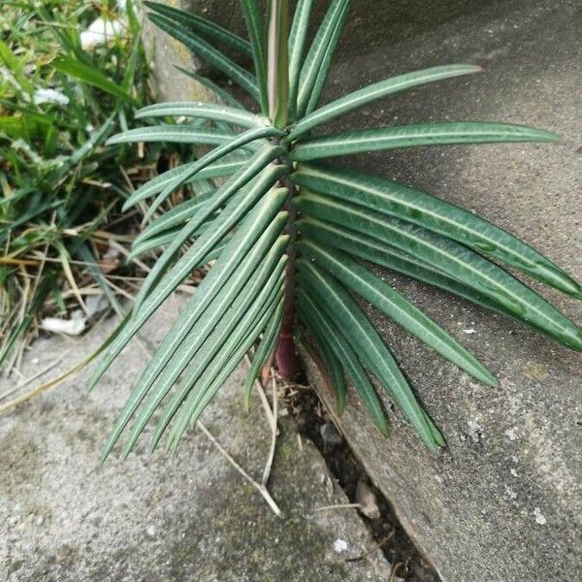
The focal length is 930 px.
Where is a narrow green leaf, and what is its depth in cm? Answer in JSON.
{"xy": [417, 139], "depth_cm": 28.7}
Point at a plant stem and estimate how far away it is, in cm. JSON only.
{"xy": [286, 330], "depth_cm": 37.8}
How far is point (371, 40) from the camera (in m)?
0.404
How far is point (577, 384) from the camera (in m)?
0.300
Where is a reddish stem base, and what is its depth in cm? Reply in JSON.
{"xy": [287, 358], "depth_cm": 39.6}
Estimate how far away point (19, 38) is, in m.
0.495
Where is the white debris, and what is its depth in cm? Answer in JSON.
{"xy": [66, 324], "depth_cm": 44.5}
